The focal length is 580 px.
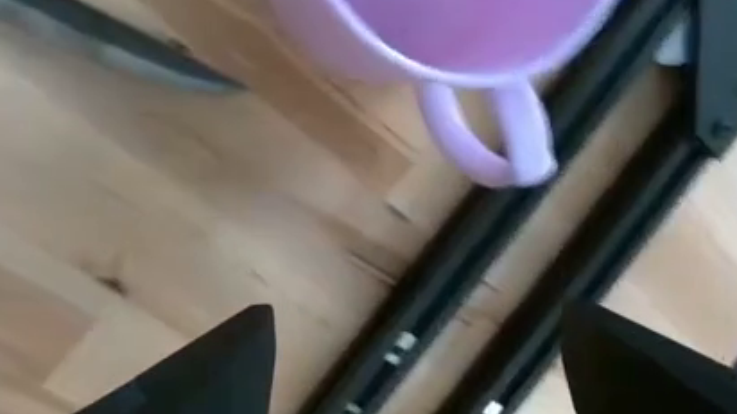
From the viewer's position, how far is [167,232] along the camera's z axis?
0.219m

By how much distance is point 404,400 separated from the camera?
252 mm

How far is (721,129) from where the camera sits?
9.79 inches

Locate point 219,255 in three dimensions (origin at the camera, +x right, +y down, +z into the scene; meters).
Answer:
(-0.058, 0.019, 0.226)

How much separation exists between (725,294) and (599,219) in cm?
9.3

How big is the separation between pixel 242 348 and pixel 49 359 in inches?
6.68

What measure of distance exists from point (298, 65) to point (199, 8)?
4.0 centimetres

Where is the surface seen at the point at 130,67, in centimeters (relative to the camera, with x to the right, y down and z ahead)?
(-8.2, -4.8, 19.9)

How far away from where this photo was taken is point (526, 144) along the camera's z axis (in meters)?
0.193

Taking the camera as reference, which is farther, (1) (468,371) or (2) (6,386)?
(1) (468,371)

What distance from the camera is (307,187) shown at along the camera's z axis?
23.1 centimetres

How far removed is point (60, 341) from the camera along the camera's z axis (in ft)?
0.704

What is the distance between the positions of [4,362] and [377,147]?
0.532 ft

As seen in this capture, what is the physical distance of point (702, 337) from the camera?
0.296m

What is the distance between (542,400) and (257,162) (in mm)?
170

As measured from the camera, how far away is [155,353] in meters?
0.226

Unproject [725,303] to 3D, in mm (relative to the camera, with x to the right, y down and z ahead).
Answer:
(181, 49, 295)

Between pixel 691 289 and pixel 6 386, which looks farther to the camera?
pixel 691 289

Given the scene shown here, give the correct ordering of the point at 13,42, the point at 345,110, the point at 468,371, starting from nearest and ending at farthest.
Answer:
the point at 13,42, the point at 345,110, the point at 468,371

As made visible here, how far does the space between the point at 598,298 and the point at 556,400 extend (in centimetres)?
5.5

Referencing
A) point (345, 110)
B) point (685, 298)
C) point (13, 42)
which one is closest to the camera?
point (13, 42)

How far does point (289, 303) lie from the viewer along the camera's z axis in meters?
0.239

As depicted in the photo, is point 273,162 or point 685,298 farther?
point 685,298
